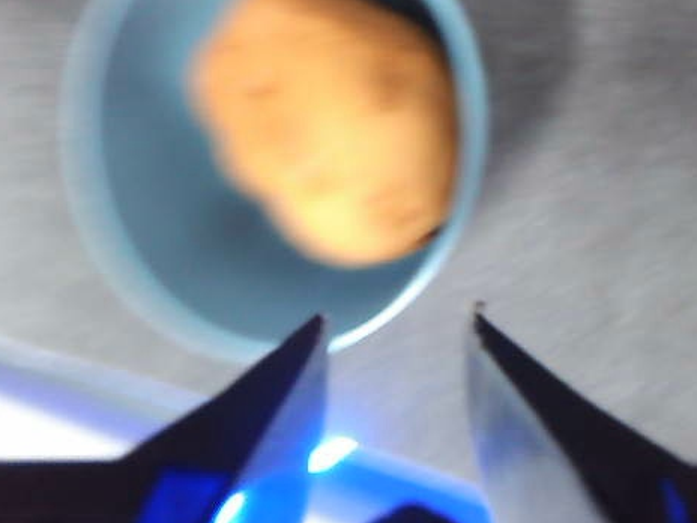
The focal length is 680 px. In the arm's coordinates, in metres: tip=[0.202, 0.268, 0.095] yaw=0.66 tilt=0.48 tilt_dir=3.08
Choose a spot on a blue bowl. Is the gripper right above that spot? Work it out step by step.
Blue bowl: at (138, 173)
Going straight down, the gripper lands at: (403, 329)
Gap right in the image ~ -0.108 m
Gap up in the image ~ 0.028 m
Image right, in the arm's axes = (cos(yaw), sin(yaw)) = (cos(0.66), sin(0.66)) = (0.790, 0.613)
Image up, in the arm's axes = (-sin(yaw), cos(yaw)) = (-0.613, 0.790)
Move = gap right * image right + gap up * image up = -0.108 * (0.790, 0.613) + 0.028 * (-0.613, 0.790) = (-0.102, -0.044) m
Goal = tip + move = (0.202, 0.268) + (-0.102, -0.044) = (0.100, 0.224) m
Length of the move = sqrt((-0.102)**2 + (-0.044)**2) = 0.111 m
Lined up (within 0.02 m)? 0.111 >= 0.02, so no
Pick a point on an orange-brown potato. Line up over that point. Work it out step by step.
Orange-brown potato: at (329, 134)
Going straight down, the gripper lands at: (403, 329)
Gap right in the image ~ -0.035 m
Gap up in the image ~ 0.040 m
Image right, in the arm's axes = (cos(yaw), sin(yaw)) = (cos(0.66), sin(0.66)) = (0.790, 0.613)
Image up, in the arm's axes = (-sin(yaw), cos(yaw)) = (-0.613, 0.790)
Move = gap right * image right + gap up * image up = -0.035 * (0.790, 0.613) + 0.040 * (-0.613, 0.790) = (-0.052, 0.010) m
Goal = tip + move = (0.202, 0.268) + (-0.052, 0.010) = (0.150, 0.278) m
Length of the move = sqrt((-0.052)**2 + 0.010**2) = 0.053 m
Lined up before the move (within 0.02 m)? 0.053 >= 0.02, so no
